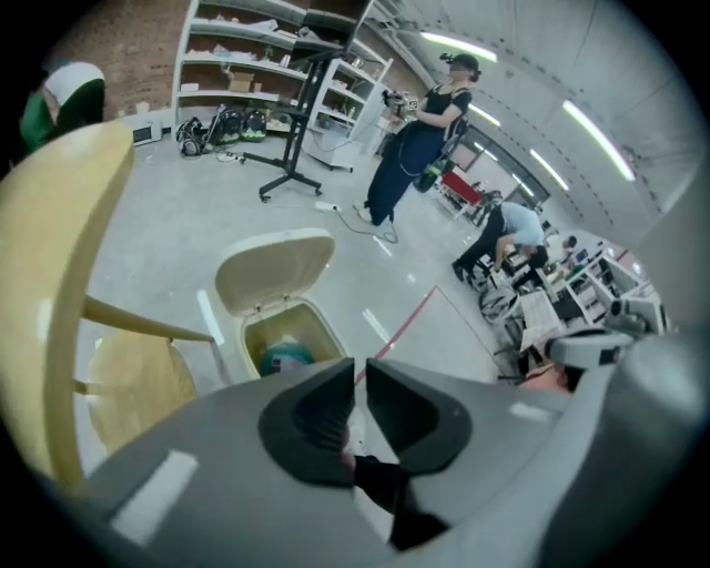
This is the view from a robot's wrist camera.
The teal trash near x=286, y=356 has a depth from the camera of 54.9 cm.
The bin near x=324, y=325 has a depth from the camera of 39.4 cm.
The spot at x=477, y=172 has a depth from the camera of 447.3 cm.
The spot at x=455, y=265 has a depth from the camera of 185.7 cm.
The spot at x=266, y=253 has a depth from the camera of 18.0 cm.
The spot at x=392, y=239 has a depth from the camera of 154.8 cm.
